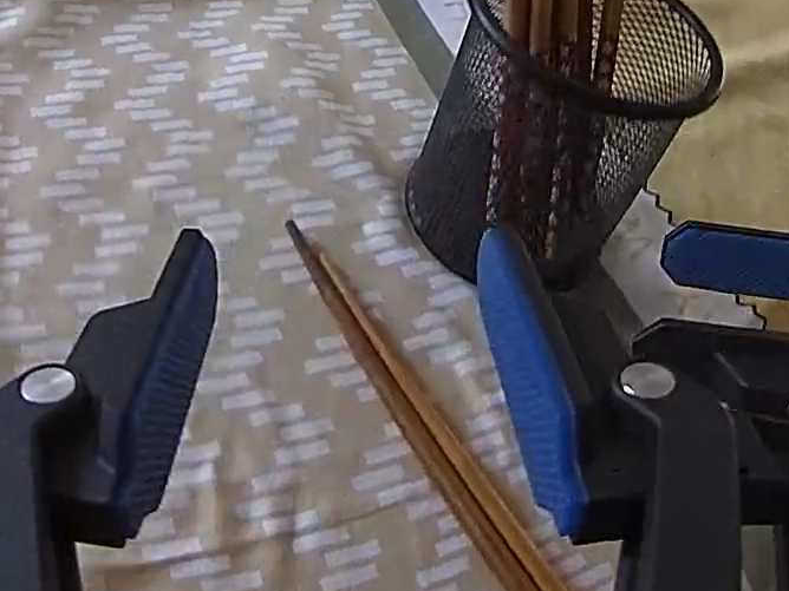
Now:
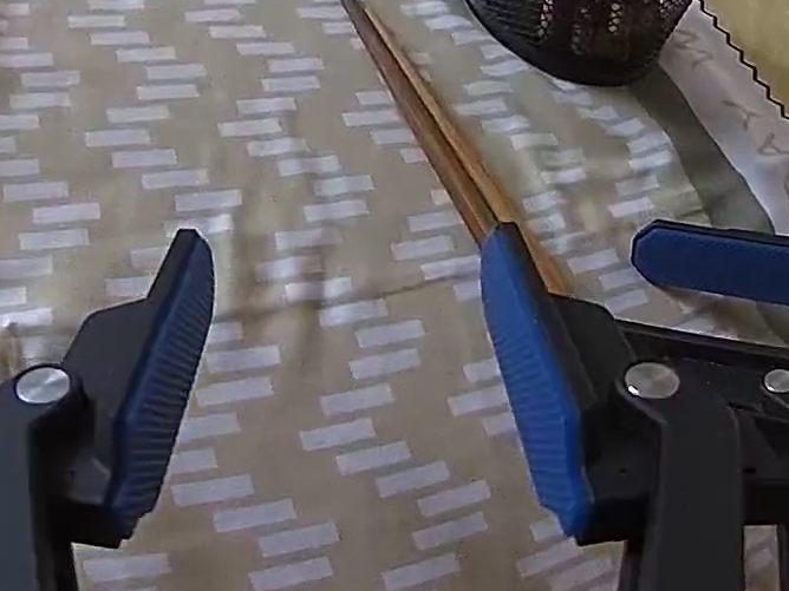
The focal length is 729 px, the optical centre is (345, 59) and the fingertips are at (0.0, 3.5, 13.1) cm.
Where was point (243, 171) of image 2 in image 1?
[220, 425]
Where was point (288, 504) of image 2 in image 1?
out of view
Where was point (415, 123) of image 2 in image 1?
[366, 365]
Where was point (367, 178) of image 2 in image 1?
[327, 420]
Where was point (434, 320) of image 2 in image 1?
[389, 538]
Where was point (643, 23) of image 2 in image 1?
[577, 243]
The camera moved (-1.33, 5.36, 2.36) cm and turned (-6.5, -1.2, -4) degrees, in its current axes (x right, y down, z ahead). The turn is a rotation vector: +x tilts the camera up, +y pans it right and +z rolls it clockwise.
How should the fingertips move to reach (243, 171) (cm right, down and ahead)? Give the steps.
Same point in image 1: (220, 425)
Lens distortion: too large to triangulate
Estimated depth ≈ 17.8 cm
Right of the camera = (x − centre x) × depth / focal length = (243 − 345) × 17.8 / 729 = -2.5 cm
Down from the camera = (y − centre y) × depth / focal length = (171 − 59) × 17.8 / 729 = 2.7 cm
From the fingertips = (right, down, depth) − fingertips = (-2.5, 2.7, 17.8) − (0.0, 3.5, 13.1) = (-2.5, -0.8, 4.7) cm
Between the fingers? no
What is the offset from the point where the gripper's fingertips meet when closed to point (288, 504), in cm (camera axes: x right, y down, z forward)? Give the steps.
Same point in image 1: out of view, so can't triangulate
Estimated depth ≈ 12.5 cm
Right of the camera ≈ -1.1 cm
Down from the camera ≈ 8.9 cm
From the fingertips = (right, down, depth) − fingertips = (-1.1, 8.9, 12.5) − (0.0, 3.5, 13.1) = (-1.1, 5.4, -0.6) cm
Between the fingers? no
